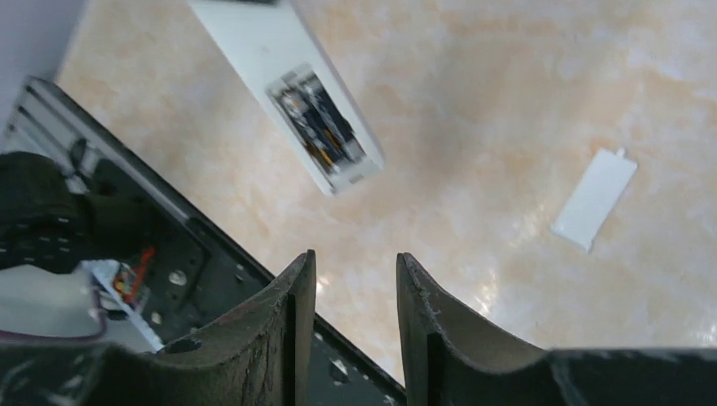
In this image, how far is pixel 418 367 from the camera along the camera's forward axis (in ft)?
0.305

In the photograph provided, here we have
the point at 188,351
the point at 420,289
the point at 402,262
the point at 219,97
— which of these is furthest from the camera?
the point at 219,97

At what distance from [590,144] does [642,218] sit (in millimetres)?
54

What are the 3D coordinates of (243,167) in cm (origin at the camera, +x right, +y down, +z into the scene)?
(-10.4, -3.3, 39.6)

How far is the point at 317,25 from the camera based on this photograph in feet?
1.211

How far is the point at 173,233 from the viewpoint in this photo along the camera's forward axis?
16.43 inches

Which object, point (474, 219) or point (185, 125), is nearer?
point (474, 219)

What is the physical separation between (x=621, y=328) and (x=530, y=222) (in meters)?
0.081

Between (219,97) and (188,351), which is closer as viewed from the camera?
(188,351)

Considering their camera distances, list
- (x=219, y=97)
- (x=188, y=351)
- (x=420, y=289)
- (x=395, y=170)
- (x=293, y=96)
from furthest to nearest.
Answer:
(x=219, y=97) → (x=395, y=170) → (x=293, y=96) → (x=420, y=289) → (x=188, y=351)

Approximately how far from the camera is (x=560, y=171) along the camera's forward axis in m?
0.272

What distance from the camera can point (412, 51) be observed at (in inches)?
12.86

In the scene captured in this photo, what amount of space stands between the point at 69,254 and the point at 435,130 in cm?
31.3

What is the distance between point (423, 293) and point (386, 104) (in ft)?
0.820

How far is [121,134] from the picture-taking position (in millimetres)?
483

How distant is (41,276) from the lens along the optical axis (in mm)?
525

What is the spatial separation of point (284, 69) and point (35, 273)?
526mm

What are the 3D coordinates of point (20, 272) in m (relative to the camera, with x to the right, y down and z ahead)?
(-0.428, 0.088, 0.549)

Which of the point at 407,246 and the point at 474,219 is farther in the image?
the point at 407,246

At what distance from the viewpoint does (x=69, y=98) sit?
542 mm

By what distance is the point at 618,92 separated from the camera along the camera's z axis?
0.260m

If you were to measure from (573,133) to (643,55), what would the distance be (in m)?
0.060

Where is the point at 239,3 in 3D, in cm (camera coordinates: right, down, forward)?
(-4.5, -7.7, 16.5)
